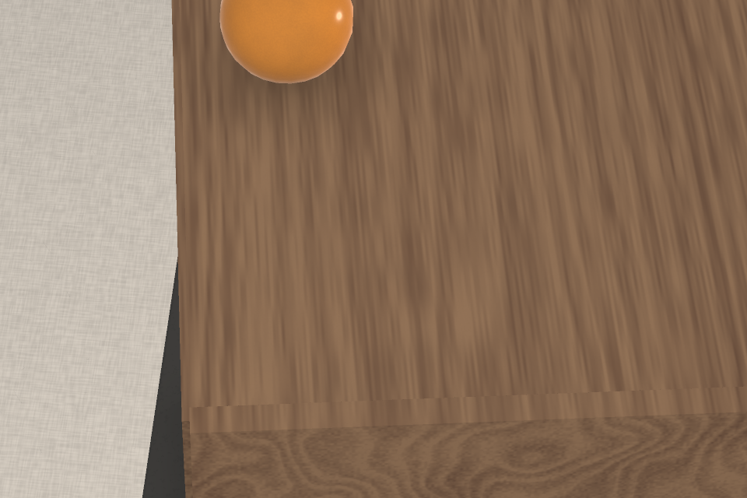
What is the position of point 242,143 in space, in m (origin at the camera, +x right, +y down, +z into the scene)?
(-0.064, -0.052, 1.165)

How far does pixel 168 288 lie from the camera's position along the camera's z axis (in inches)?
111.86

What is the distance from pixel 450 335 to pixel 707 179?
16.1 centimetres

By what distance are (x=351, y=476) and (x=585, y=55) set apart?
26.1 cm

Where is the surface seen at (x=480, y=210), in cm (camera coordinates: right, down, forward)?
(5.2, -1.9, 114.4)

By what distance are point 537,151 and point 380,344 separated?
142 mm

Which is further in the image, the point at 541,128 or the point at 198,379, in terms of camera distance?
the point at 541,128

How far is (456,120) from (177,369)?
73.8 cm

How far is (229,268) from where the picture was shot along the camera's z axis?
111.7 centimetres

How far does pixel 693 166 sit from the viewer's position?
116.6cm

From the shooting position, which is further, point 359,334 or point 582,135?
point 582,135

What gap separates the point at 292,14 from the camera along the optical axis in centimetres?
114.4

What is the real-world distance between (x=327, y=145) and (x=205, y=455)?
0.179 metres

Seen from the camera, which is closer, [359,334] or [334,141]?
[359,334]

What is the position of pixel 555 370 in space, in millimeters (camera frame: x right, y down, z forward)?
(83, 56, 1087)

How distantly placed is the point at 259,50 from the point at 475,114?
0.373ft

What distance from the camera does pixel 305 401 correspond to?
3.518 ft

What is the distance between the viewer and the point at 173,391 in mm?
1860

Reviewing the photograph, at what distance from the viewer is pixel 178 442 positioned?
1.831 metres

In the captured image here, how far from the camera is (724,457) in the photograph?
3.629ft

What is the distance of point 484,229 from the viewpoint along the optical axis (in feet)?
3.729
